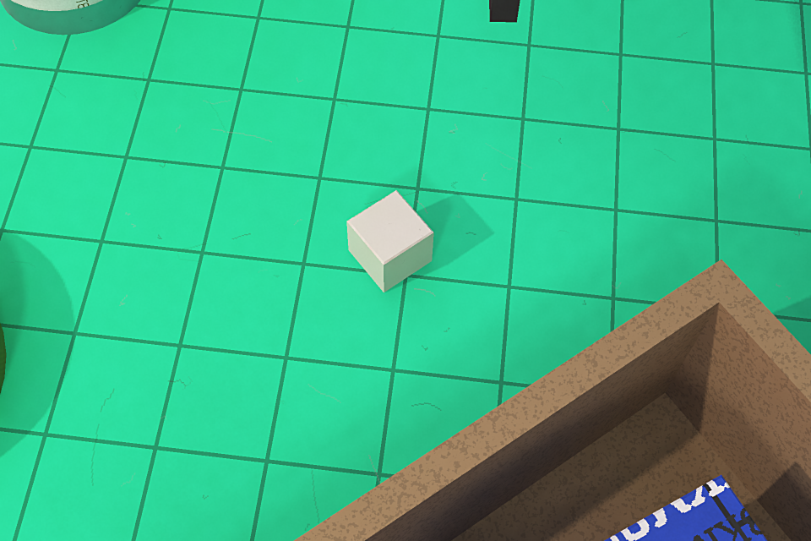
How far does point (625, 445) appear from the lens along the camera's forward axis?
37.8cm

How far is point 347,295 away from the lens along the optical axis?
0.408 meters

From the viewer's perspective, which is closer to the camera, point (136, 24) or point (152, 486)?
point (152, 486)

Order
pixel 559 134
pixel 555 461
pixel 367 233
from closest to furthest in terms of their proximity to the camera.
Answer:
pixel 555 461 < pixel 367 233 < pixel 559 134

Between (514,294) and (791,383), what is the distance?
12.1 centimetres

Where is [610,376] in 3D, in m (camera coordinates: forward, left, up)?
(0.314, -0.059, -0.031)

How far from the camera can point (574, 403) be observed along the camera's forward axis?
1.030 feet

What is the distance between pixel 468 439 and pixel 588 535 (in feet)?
0.279

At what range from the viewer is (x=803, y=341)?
402mm

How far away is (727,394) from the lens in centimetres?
34.9

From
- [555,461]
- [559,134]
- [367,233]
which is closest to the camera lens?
[555,461]

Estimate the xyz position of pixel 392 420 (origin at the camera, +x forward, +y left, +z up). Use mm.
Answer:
(385, 5, -53)

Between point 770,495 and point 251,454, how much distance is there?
0.176 m

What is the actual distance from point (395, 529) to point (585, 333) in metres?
0.132

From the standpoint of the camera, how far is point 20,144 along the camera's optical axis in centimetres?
43.9

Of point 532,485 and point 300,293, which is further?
point 300,293

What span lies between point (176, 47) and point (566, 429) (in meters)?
0.243

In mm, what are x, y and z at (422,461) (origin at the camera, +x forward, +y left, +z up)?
(300, -5, -53)

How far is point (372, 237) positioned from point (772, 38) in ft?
0.681

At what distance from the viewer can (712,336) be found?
339 millimetres

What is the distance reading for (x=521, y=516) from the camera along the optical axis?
0.366 meters

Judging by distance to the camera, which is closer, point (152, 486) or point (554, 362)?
point (152, 486)

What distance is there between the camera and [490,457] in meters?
0.303
